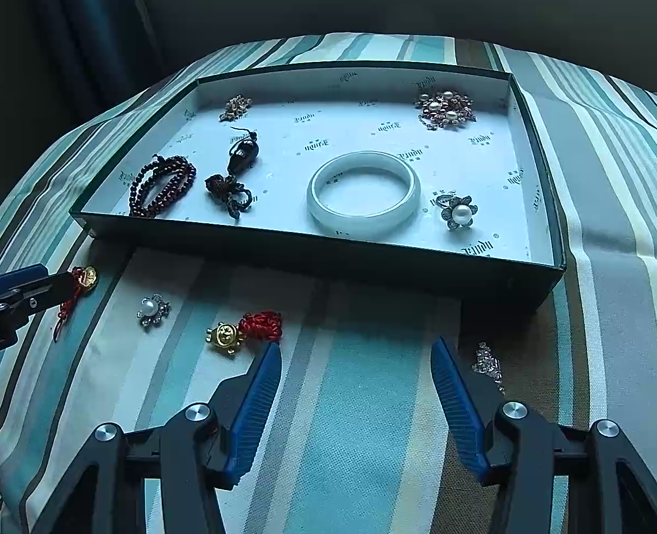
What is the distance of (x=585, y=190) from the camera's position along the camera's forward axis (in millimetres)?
180

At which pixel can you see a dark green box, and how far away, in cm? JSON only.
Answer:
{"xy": [298, 248], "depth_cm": 15.5}

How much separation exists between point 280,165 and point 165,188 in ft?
0.303

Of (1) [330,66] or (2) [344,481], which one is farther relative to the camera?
(1) [330,66]

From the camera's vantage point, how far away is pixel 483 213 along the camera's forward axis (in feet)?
0.592

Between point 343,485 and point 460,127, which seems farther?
point 460,127

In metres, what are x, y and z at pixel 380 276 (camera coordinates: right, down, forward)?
(0.025, 0.004, 0.157)

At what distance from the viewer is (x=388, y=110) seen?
10.37 inches

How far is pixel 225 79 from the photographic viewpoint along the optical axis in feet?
1.012

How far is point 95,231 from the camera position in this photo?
0.721ft

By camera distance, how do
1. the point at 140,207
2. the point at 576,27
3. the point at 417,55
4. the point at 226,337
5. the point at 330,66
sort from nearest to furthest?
the point at 226,337, the point at 140,207, the point at 330,66, the point at 417,55, the point at 576,27

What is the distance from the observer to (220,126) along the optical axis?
0.972 ft

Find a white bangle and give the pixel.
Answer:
(363, 190)

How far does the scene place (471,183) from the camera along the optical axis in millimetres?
196

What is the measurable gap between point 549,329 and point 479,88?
218 millimetres

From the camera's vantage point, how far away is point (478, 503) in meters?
0.099

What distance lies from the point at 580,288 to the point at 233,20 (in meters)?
0.949

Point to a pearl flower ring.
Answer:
(457, 213)

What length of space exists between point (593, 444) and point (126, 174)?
35.1 centimetres

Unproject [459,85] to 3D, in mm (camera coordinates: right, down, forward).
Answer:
(113, -161, 245)
